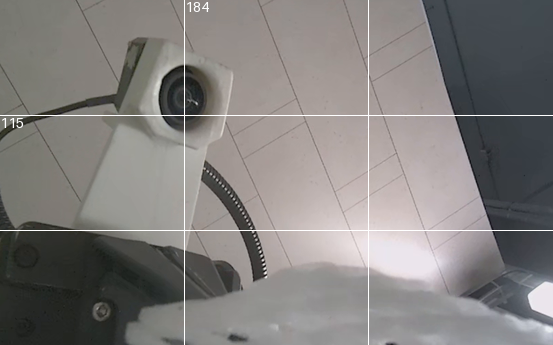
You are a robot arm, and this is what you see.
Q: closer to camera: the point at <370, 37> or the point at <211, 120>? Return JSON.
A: {"value": "point at <211, 120>"}
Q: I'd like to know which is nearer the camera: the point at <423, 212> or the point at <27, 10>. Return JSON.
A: {"value": "point at <27, 10>"}
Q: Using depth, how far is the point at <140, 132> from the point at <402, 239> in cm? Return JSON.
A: {"value_cm": 68.2}
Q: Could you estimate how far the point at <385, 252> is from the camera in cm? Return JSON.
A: {"value_cm": 79.8}
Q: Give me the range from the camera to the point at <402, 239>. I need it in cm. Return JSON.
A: {"value_cm": 80.6}
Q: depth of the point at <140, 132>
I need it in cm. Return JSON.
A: {"value_cm": 19.4}
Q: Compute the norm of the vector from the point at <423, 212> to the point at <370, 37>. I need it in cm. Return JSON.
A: {"value_cm": 28.3}
